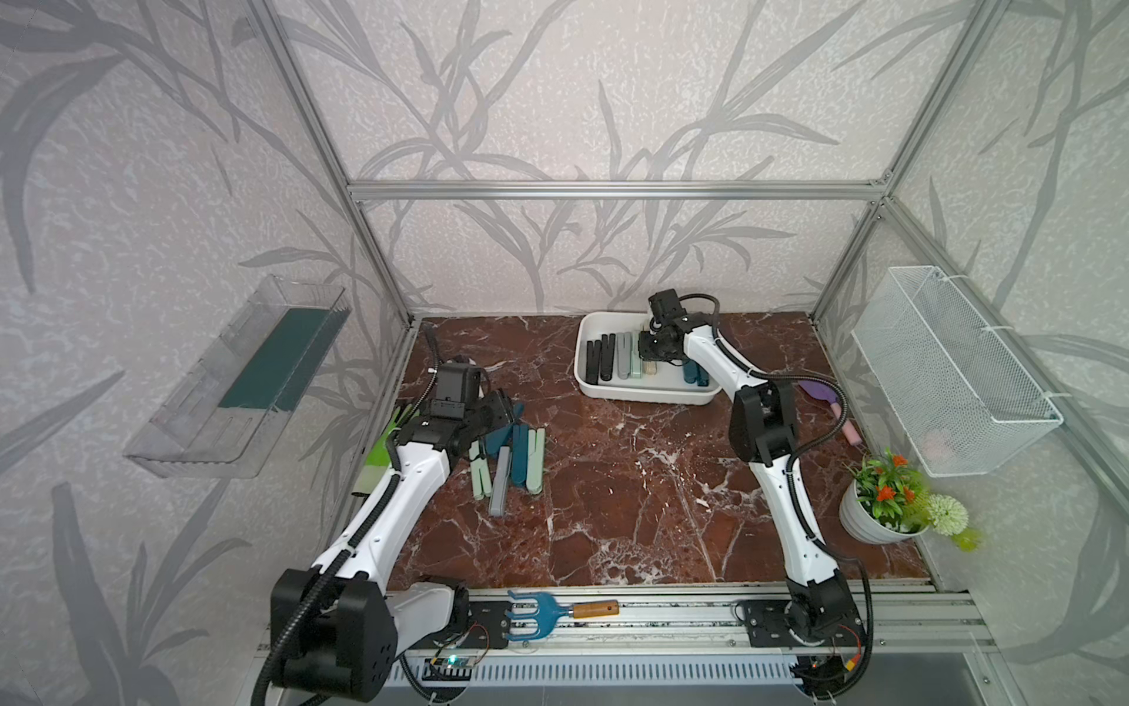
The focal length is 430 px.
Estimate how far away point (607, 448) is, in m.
0.974
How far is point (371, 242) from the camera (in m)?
1.043
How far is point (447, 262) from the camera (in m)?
1.130
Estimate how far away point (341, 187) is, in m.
0.930
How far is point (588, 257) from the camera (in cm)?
112.8
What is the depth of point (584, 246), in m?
1.102
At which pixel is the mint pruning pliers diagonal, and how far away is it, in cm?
(638, 367), 107.6 cm
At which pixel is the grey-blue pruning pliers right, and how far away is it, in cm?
(624, 342), 113.7 cm
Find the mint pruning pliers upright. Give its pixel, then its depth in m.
(537, 440), 0.957 m
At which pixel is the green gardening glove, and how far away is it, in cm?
(377, 468), 92.8 cm
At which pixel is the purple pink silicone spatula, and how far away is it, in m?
(817, 390), 1.048 m
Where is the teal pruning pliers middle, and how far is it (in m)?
(521, 432), 0.969 m
